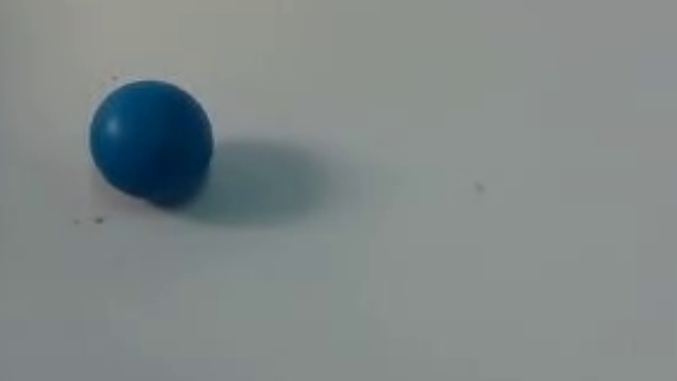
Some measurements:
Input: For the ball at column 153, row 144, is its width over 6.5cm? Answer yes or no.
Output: no
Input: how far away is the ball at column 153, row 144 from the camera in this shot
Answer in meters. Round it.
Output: I'd say 0.50m.
